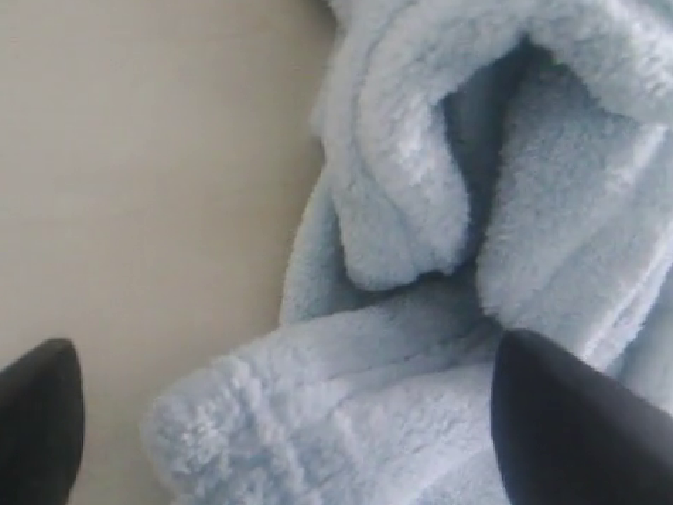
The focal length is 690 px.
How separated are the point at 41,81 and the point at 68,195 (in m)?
0.029

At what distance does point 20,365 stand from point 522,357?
0.075 m

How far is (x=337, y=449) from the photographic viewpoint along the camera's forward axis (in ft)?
0.448

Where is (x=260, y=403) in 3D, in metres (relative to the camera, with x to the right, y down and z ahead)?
(-0.014, 0.028, 0.131)

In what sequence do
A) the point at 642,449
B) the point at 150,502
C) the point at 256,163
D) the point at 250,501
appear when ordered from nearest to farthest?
1. the point at 642,449
2. the point at 250,501
3. the point at 150,502
4. the point at 256,163

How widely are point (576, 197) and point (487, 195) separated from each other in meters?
0.021

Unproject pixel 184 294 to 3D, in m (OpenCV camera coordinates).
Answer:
(-0.038, 0.011, 0.171)

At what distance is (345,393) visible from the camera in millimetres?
145

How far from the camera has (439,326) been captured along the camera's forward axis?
0.173 metres

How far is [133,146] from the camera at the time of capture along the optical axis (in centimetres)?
17.2

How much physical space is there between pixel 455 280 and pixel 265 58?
0.283 ft

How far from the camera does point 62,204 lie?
0.158 m

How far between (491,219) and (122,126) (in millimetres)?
94

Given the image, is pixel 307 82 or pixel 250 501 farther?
pixel 307 82

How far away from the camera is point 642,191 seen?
162 millimetres

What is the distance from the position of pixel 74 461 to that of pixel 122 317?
0.176ft

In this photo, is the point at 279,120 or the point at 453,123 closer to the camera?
the point at 453,123

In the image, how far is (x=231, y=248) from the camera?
0.182 meters

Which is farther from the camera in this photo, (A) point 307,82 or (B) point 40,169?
(A) point 307,82

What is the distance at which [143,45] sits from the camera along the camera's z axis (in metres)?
0.181

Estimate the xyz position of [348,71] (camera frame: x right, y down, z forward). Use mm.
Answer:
(2, -36, 138)

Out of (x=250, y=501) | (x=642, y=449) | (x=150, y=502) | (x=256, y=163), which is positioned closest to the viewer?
(x=642, y=449)

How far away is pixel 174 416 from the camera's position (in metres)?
0.124
